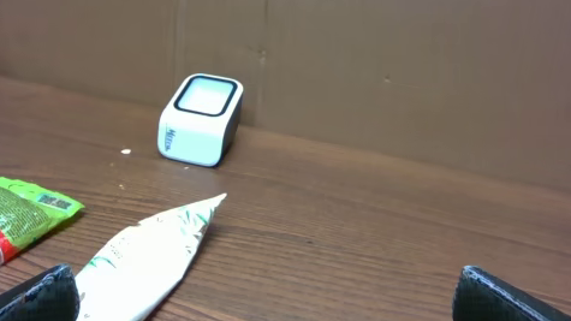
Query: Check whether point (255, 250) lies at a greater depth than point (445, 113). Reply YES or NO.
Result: NO
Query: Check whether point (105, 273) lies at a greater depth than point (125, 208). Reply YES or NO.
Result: NO
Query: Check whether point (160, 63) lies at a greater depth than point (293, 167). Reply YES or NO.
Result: YES
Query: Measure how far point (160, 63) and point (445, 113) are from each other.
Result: About 468 millimeters apart.
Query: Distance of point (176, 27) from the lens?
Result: Estimated at 621 millimeters.
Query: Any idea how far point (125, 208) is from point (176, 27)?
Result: They're about 342 millimeters apart.
